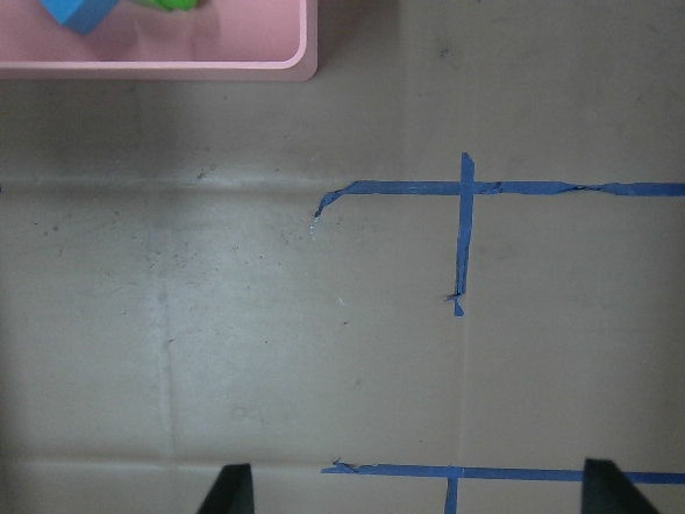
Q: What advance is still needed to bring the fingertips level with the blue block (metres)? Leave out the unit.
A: 0.246
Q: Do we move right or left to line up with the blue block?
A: left
